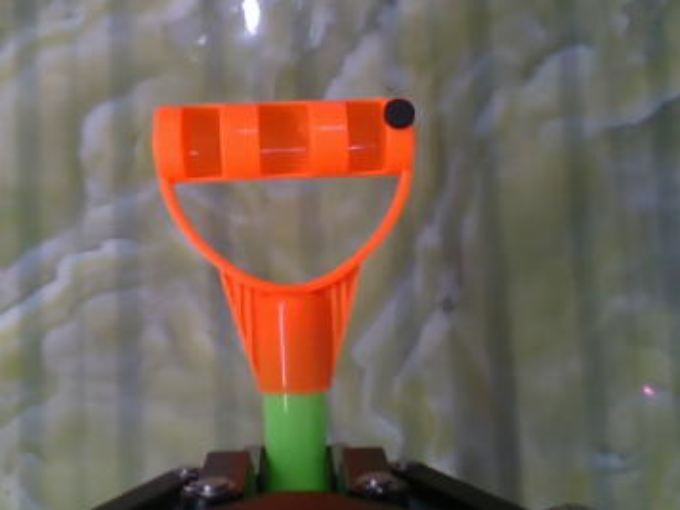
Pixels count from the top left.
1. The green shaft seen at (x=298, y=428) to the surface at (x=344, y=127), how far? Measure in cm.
about 5.6 cm
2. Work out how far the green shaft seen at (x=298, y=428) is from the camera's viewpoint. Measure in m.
about 0.157 m
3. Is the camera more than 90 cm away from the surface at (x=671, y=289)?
no
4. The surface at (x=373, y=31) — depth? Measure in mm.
about 383 mm
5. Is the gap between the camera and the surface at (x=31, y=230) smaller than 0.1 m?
no
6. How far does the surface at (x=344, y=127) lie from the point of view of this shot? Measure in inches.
about 6.3 in
